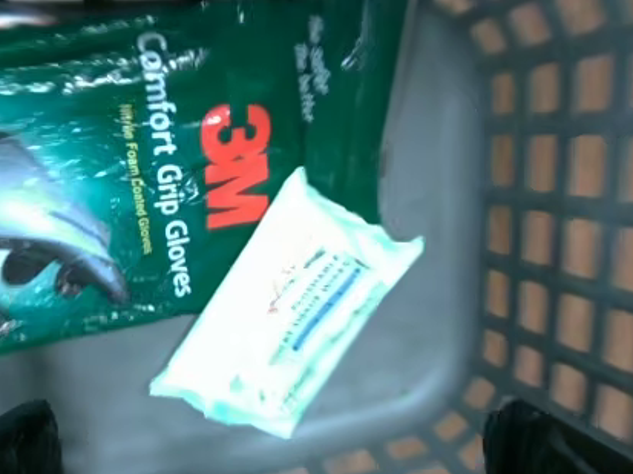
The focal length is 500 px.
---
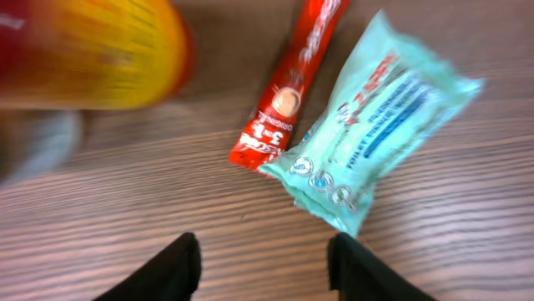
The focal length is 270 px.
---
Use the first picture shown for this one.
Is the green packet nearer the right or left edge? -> left
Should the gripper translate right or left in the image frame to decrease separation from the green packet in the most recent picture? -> right
